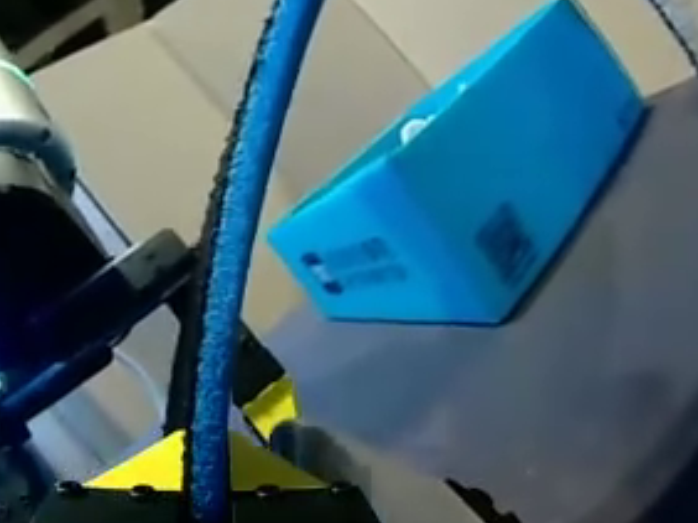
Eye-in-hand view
> Estimate the camera's range to pixel (394, 353).
Depth: 45.0 cm.
> Estimate the camera's range to pixel (600, 197).
Depth: 40.0 cm.
> Estimate the camera's range to pixel (154, 92).
Depth: 185.1 cm.
> Estimate the camera's range to pixel (407, 420).
Depth: 33.8 cm.
